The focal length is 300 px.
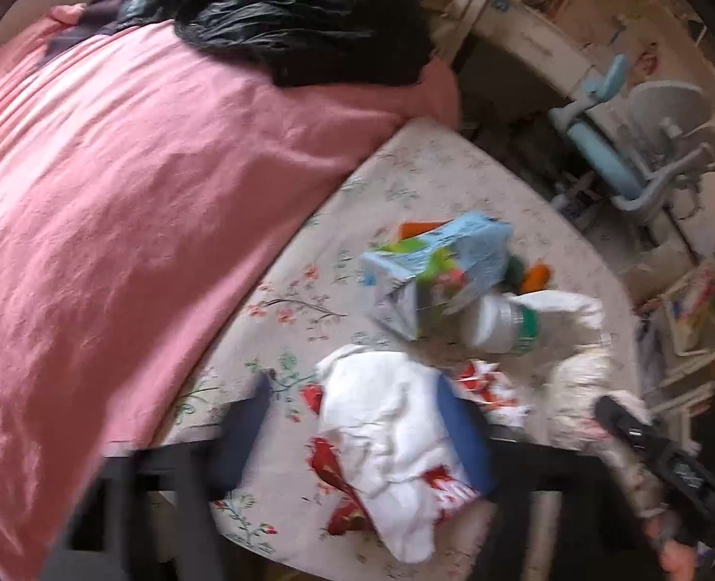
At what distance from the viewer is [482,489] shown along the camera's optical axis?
0.064 meters

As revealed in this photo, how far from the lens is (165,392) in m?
0.125

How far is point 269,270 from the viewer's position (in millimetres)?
188

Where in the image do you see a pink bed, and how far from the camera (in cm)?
[110,225], 12.1 cm

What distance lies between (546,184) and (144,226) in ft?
5.090

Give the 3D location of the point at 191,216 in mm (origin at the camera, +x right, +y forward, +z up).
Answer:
(-98, 154, 45)

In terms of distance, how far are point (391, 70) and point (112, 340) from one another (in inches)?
16.34

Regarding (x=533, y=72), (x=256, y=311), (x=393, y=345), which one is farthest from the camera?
(x=533, y=72)

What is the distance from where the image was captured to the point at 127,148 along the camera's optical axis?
0.461 feet

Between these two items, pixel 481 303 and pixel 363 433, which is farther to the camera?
pixel 481 303

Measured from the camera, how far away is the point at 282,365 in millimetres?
160

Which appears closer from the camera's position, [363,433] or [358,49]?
[363,433]

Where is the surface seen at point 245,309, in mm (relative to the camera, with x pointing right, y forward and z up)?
(-66, 167, -11)

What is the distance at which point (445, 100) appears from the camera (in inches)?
19.56

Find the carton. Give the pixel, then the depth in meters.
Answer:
(445, 269), 0.167 meters

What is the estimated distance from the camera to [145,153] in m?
0.145

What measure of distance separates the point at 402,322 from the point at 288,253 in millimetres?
88

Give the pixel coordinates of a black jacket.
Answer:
(304, 26)

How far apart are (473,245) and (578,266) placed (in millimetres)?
285

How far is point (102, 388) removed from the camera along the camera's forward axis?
4.11 inches
